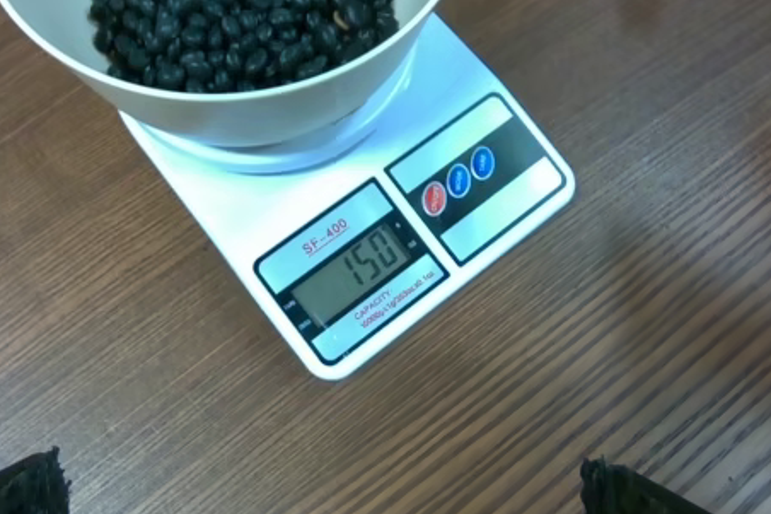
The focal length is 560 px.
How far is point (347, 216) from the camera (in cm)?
24.3
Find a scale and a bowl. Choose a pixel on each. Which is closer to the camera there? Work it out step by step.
Scale: pixel (302, 205), depth: about 24.2 cm
Bowl: pixel (234, 111), depth: about 17.4 cm
Comparison: 17.4 < 24.2
Closer: bowl
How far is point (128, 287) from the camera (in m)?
0.26
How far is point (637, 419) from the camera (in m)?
0.25
